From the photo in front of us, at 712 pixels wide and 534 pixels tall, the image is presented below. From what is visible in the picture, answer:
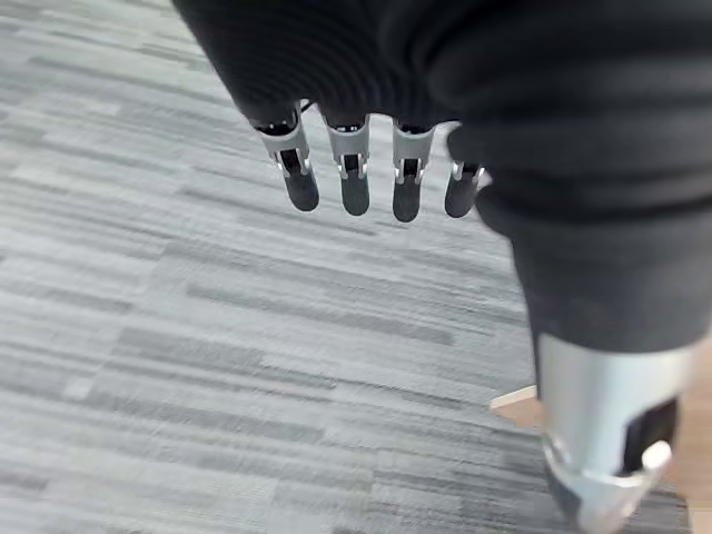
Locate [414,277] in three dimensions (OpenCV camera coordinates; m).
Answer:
(0.088, -0.020, 0.599)

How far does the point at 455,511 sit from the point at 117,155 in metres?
0.772

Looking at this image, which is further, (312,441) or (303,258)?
(303,258)

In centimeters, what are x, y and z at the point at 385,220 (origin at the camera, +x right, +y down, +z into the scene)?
(4.0, -12.4, 63.0)

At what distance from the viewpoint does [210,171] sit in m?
0.613

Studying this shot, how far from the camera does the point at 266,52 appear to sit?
0.236 ft

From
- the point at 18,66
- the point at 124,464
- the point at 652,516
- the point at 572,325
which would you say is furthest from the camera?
the point at 18,66

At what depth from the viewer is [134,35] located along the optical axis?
0.708 m

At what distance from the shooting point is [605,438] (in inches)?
2.71

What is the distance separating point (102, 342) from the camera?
48.9 cm

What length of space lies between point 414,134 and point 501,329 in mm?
517

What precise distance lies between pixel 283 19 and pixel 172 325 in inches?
20.78

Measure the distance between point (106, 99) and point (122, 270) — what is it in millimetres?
356

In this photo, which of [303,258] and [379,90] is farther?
[303,258]

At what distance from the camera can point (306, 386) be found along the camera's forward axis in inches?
20.04

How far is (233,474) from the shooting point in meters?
0.454

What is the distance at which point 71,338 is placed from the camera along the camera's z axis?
1.591 feet

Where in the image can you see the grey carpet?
(167, 335)
